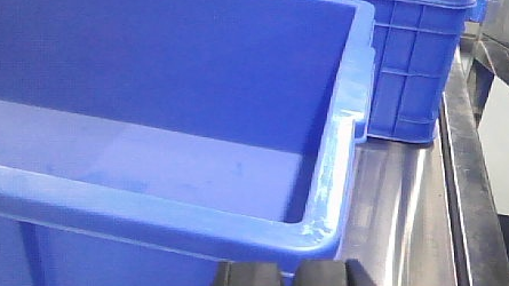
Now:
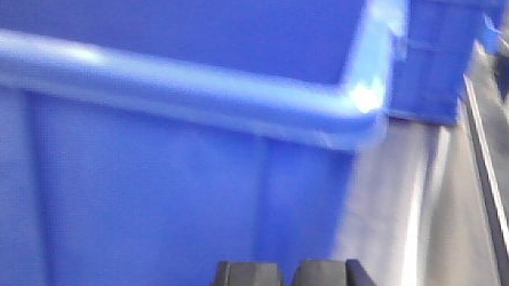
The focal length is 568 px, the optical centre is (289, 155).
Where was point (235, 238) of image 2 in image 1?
out of view
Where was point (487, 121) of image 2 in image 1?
[460, 142]
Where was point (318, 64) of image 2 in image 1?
[298, 96]
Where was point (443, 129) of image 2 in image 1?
[418, 149]
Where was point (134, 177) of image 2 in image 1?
[122, 277]
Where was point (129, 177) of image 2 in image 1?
[118, 277]
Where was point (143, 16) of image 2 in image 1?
[128, 50]
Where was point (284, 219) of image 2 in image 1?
out of view
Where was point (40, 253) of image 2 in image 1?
out of view
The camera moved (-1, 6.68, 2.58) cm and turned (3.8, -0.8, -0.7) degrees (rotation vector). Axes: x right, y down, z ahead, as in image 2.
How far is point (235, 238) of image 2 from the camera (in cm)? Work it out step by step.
In image 1: out of view, so can't triangulate
Depth ≈ 25.1 cm
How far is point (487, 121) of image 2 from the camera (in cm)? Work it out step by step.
In image 1: (460, 142)
Lens distortion: small
With the camera's turn undone = (460, 142) rotated by (-3.8, 0.8, 0.7) degrees = (469, 182)
Parallax in y = 182 - 121 = 61 px
Pixels from centre = 182 - 155 = 27 px
Depth = (focal length · move down - pixels from centre · move ahead) / parallax = (568 · 6.68 - 27 · 2.58) / 61 = (3794.24 - 69.66) / 61 = 3724.58 / 61 = 61.1 cm
